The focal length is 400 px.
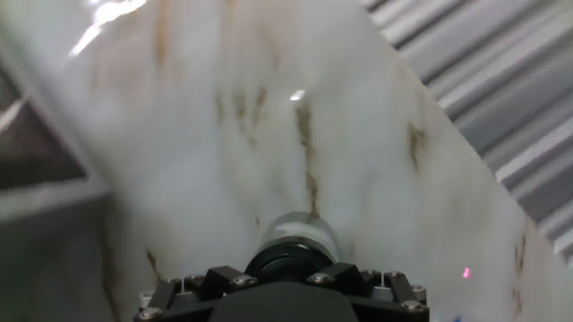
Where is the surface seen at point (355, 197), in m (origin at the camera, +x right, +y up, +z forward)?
(0.058, -0.035, 0.352)

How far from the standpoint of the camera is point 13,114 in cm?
29.3

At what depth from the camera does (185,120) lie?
1.171 feet

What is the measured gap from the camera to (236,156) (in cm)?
35.6

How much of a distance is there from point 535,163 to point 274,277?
0.837ft

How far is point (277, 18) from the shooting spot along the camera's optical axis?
0.348 metres

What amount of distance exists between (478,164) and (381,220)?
95 millimetres

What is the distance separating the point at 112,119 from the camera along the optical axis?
361 mm

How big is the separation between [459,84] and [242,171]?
20.1 centimetres

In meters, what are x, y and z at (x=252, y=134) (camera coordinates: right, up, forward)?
(-0.033, 0.020, 0.354)

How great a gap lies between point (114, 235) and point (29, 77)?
161mm

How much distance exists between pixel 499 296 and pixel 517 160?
0.389 ft

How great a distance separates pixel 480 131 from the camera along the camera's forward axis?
0.346 metres

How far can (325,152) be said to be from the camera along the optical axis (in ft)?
1.154

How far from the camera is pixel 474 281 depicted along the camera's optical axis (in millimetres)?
351

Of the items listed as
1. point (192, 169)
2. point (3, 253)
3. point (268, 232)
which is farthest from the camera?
point (192, 169)

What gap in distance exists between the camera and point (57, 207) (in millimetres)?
266

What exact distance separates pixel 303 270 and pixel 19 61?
32.0cm

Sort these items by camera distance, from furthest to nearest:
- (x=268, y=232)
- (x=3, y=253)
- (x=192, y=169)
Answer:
1. (x=192, y=169)
2. (x=268, y=232)
3. (x=3, y=253)

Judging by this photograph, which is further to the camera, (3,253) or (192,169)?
(192,169)

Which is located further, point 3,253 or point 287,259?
point 3,253

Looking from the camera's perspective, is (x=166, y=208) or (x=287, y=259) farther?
(x=166, y=208)

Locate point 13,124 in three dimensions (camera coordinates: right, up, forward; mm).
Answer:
(-193, 23, 285)
